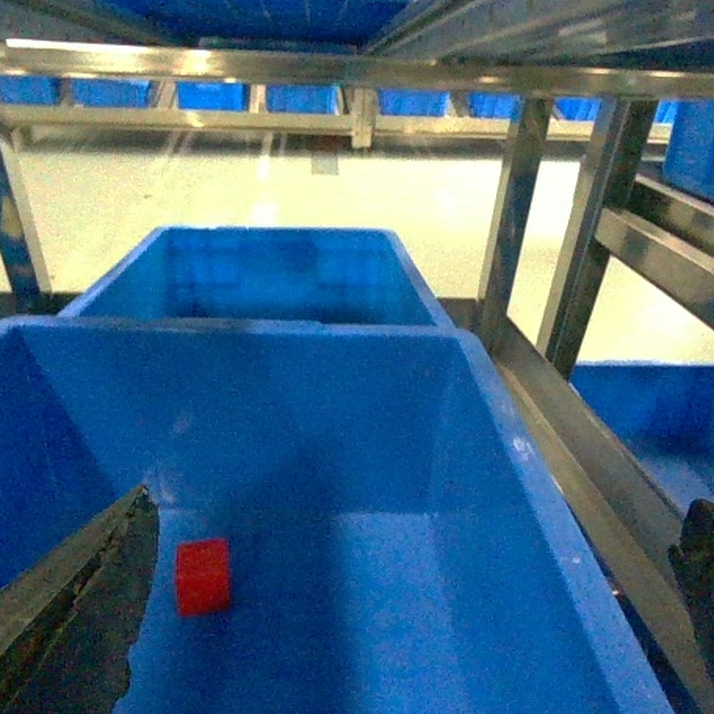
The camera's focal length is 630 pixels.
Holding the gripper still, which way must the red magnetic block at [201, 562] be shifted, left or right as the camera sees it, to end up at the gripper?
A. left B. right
B
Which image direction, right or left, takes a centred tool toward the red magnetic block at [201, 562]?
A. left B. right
A
